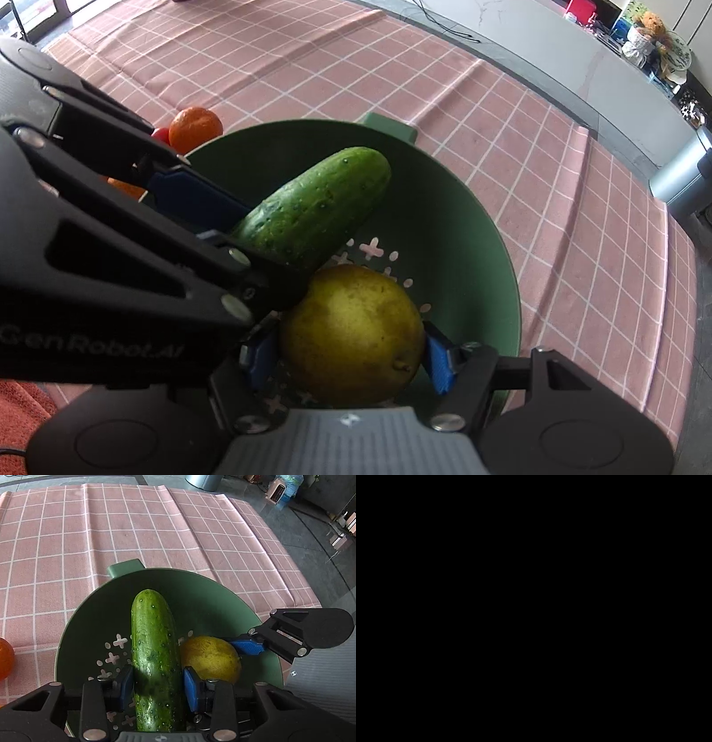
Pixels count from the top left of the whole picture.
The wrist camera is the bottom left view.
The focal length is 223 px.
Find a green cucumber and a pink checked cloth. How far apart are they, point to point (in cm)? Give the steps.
Green cucumber: at (155, 657), depth ≈ 14.0 cm
Pink checked cloth: at (70, 537), depth ≈ 29.8 cm
Offset in the image plane ≈ 19.6 cm
Depth offset = 29.8 - 14.0 = 15.8 cm
Distance = √(offset in the image plane² + depth offset²) = √(19.6² + 15.8²) = 25.2 cm
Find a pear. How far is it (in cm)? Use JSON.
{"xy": [211, 657], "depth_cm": 17.1}
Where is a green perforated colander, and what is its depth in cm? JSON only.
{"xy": [88, 621], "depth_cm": 17.6}
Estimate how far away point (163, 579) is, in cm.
20.8
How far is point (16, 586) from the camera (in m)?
0.239
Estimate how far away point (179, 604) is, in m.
0.234
